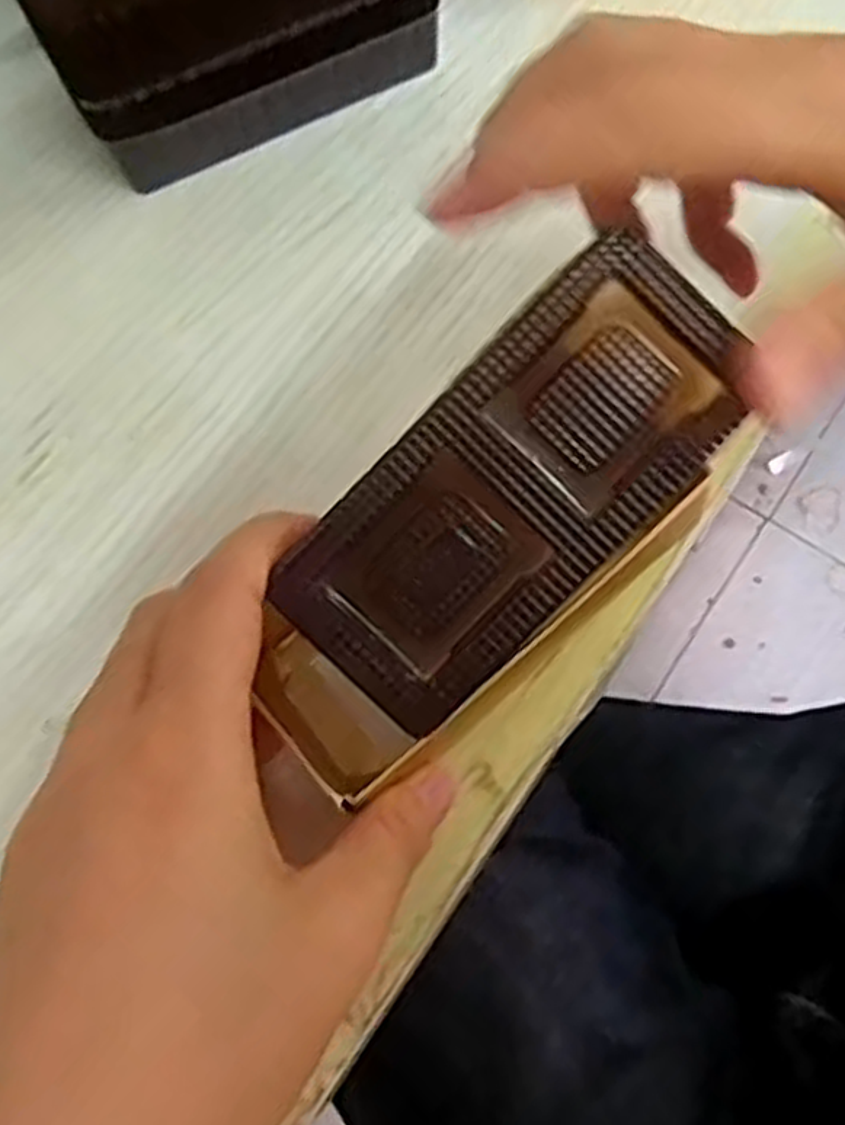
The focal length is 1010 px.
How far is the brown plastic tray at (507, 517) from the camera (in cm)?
21.8
